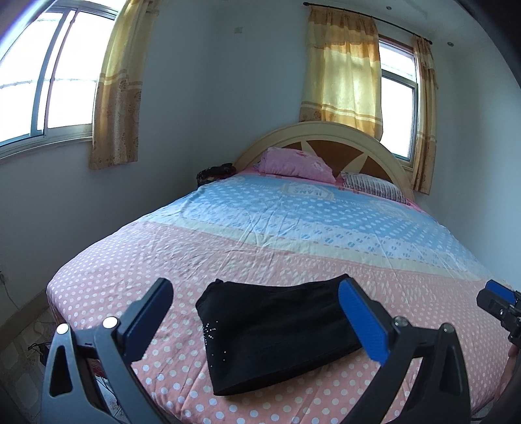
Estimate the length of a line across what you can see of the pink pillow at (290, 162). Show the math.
True size ≈ 59.0 cm
Opposite edges: (260, 158), (332, 169)
Apparent size = √((332 - 260)² + (169 - 158)²) = 73 px
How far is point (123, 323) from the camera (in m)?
0.06
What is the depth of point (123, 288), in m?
0.31
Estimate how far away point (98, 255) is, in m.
0.38
